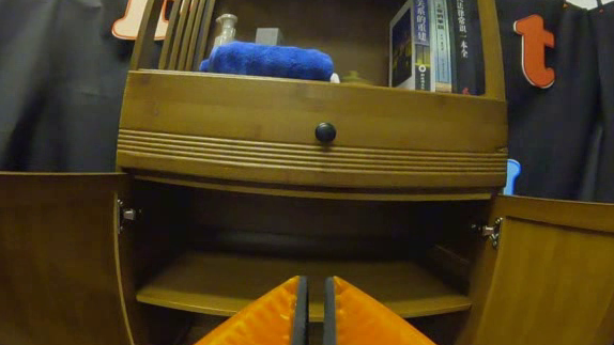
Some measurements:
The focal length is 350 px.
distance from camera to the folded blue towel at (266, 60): 42.8cm.
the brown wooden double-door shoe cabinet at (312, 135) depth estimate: 41.1cm.
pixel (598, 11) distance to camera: 78.1cm.
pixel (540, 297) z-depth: 32.0cm.
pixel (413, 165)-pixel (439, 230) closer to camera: Pixel (413, 165).
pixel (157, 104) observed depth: 39.7cm.
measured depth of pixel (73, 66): 65.8cm.
